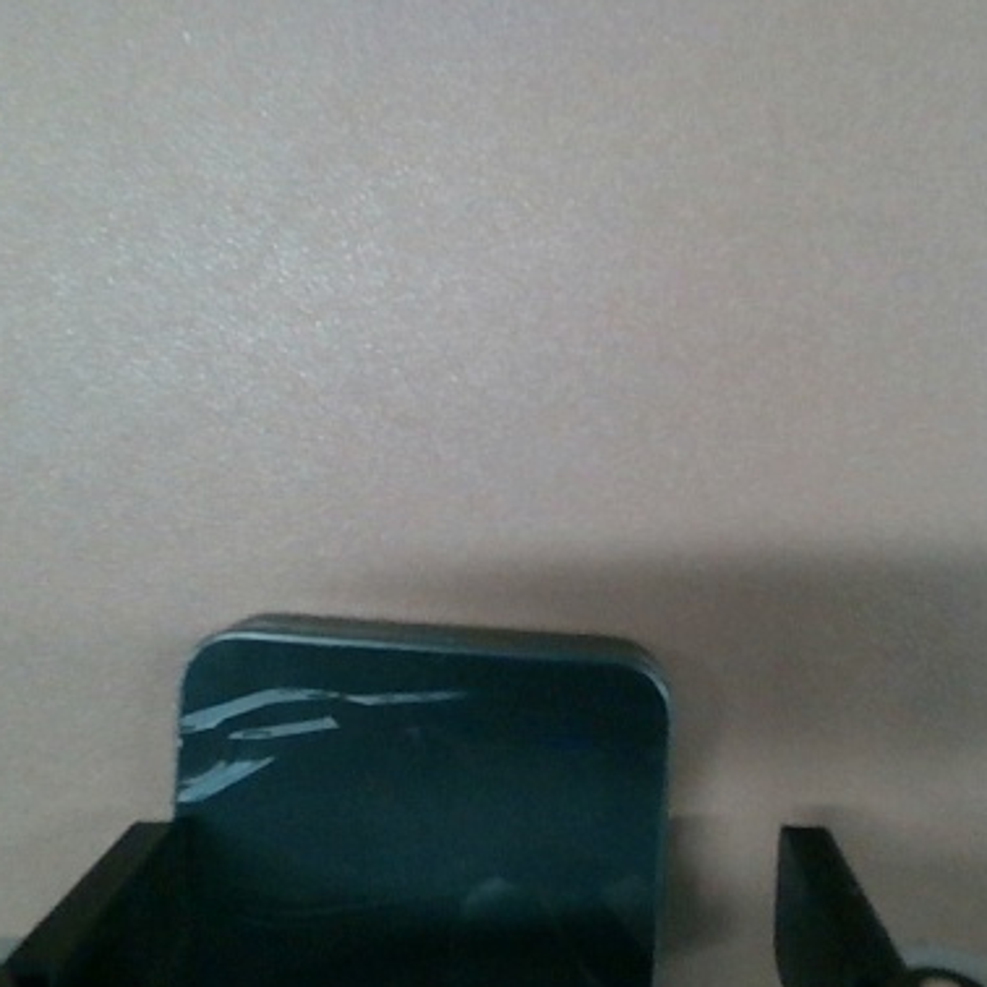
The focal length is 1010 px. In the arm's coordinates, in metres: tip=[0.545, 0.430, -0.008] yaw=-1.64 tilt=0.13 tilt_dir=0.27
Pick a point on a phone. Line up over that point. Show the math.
Phone: pixel (421, 870)
Where the gripper would land: (490, 849)
Gap right in the image ≈ -0.009 m
Gap up in the image ≈ 0.002 m
Image right, in the arm's axes = (cos(yaw), sin(yaw)) = (cos(-1.64), sin(-1.64)) = (-0.069, -0.998)
Image up, in the arm's axes = (-sin(yaw), cos(yaw)) = (0.998, -0.069)
Move = gap right × image right + gap up × image up = -0.009 × (-0.069, -0.998) + 0.002 × (0.998, -0.069) = (0.003, 0.009) m
Target = tip + move = (0.545, 0.430) + (0.003, 0.009) = (0.548, 0.439) m
Distance to move = √(0.003² + 0.009²) = 0.009 m
Already lined up (within 0.02 m)? 0.009 < 0.02, so yes
